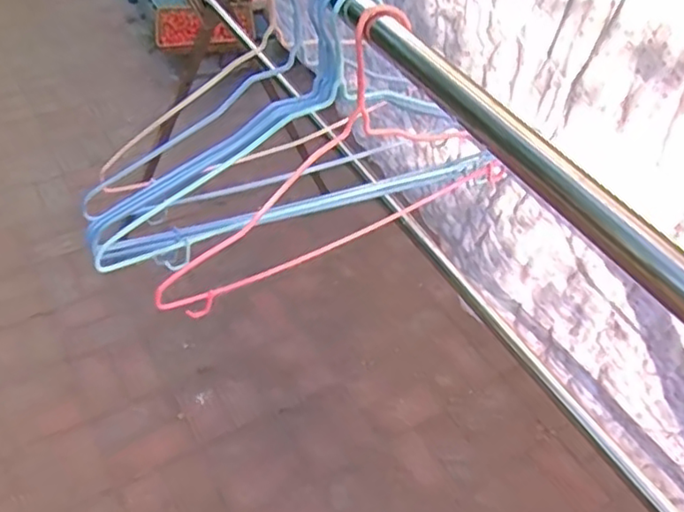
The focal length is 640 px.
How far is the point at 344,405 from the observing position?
1.58m

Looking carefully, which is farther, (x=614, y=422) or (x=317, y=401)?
(x=317, y=401)

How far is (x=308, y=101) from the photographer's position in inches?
20.77

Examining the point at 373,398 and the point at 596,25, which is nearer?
the point at 596,25

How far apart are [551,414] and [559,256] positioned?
0.78 m

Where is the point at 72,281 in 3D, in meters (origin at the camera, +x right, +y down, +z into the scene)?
(-0.793, 0.074, 1.853)

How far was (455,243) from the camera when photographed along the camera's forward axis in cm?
115.8

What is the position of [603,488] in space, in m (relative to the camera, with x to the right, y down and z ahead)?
(0.596, 0.531, 1.457)

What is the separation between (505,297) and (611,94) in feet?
1.26

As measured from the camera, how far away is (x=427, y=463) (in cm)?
149.0

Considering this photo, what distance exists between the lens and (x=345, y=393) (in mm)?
1604

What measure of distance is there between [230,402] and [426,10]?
3.337 ft

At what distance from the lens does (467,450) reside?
1.52 m

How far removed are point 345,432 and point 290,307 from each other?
1.494ft

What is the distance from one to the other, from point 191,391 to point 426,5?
105.3cm

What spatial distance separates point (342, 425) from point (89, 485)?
579 millimetres

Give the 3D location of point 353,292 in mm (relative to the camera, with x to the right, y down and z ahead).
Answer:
(32, 108, 1866)

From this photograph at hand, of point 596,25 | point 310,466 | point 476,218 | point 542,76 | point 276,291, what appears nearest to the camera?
point 596,25

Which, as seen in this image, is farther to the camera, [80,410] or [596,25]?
[80,410]

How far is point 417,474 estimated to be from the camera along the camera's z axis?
1.46m

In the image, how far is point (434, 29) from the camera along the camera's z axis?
1.05m

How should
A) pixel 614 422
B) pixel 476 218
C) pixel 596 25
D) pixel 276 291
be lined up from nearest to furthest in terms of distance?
pixel 596 25 → pixel 614 422 → pixel 476 218 → pixel 276 291

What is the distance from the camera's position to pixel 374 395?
1609 mm
